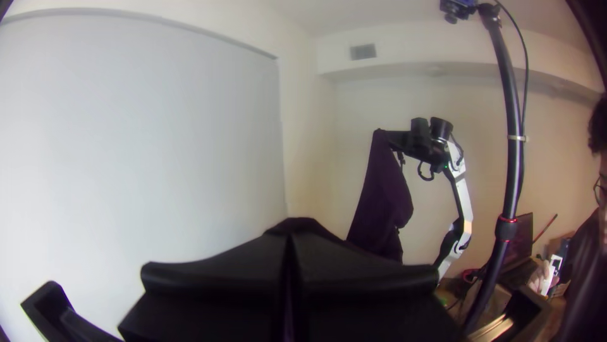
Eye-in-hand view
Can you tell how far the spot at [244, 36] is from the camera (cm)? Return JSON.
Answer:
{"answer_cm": 106.3}
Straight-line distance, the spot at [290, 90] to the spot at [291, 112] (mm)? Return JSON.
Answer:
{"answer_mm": 160}
